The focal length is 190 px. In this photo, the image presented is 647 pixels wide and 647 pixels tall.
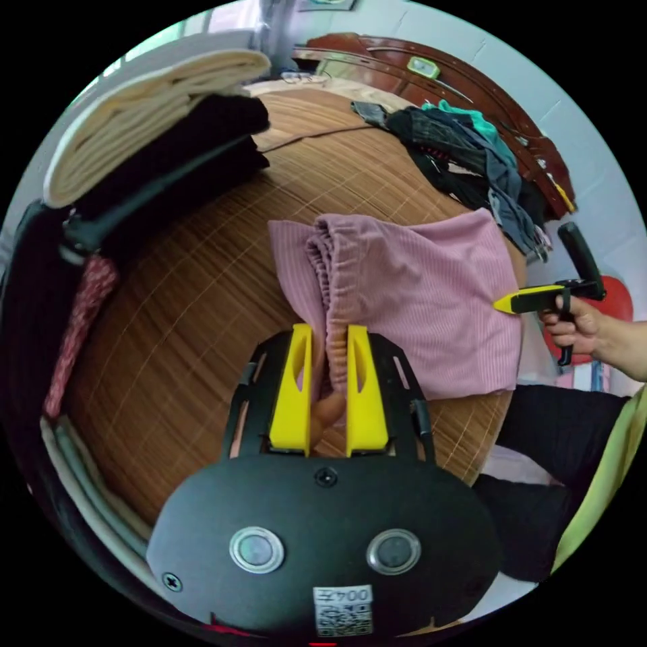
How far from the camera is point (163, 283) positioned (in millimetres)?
256

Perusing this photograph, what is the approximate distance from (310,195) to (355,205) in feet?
0.332

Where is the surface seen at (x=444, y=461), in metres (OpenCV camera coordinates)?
(0.234, 0.258, 0.277)

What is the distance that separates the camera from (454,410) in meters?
0.304

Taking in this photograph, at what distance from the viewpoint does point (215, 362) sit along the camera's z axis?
0.253 metres

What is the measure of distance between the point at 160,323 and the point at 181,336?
2.05 inches

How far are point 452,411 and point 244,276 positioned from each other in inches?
17.80

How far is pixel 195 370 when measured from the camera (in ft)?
0.800

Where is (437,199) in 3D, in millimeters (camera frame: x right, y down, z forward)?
(352, -408, 451)

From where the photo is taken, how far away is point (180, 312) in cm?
25.5

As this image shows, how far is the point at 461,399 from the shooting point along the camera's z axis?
0.312 meters

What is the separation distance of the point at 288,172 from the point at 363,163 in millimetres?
234

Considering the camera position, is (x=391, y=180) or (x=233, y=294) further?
(x=391, y=180)

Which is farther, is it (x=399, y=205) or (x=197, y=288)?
(x=399, y=205)

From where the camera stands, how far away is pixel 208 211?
0.298 meters

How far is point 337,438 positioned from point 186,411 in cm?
23.6

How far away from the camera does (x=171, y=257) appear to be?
0.875 feet

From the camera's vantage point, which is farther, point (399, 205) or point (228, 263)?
point (399, 205)

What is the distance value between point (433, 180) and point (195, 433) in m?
0.906

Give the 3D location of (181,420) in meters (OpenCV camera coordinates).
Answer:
(-0.221, 0.138, 0.223)

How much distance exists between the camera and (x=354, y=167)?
404mm
